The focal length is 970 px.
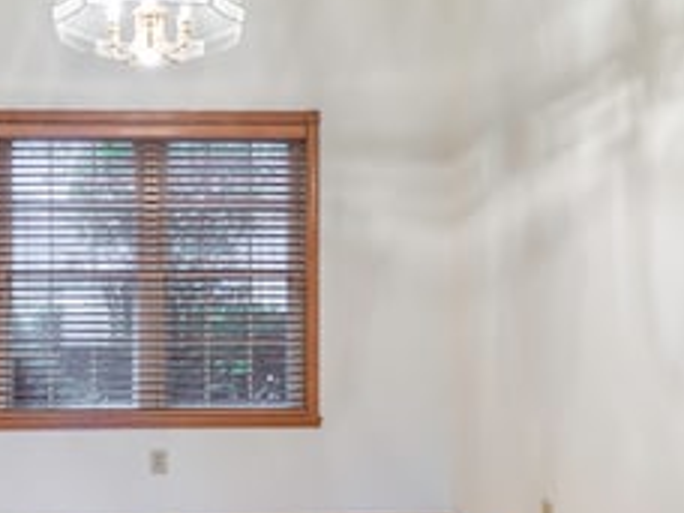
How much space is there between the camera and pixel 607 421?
3.45 metres

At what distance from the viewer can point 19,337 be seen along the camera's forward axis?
4.76 metres

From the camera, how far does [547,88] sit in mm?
4032

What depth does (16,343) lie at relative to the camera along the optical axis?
4754 millimetres

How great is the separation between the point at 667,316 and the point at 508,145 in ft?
5.11

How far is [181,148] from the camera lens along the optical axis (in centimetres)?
500

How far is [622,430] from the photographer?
3.35 metres

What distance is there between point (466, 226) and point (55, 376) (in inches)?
87.6

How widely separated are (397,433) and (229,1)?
279 cm

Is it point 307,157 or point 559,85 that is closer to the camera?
point 559,85

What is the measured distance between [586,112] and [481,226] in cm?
120

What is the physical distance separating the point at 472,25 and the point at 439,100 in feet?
1.45

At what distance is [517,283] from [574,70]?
97cm

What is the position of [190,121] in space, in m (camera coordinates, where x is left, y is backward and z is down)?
(0.79, -4.96, -0.69)

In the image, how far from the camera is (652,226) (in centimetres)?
319

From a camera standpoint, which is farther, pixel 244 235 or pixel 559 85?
pixel 244 235

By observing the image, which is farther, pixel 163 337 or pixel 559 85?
pixel 163 337

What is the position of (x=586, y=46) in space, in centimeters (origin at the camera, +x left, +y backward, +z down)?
(-84, -369, -73)

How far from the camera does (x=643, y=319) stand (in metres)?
3.22

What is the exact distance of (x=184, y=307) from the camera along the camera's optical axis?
16.3ft

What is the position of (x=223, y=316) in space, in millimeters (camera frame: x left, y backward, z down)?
(630, -5007, 316)
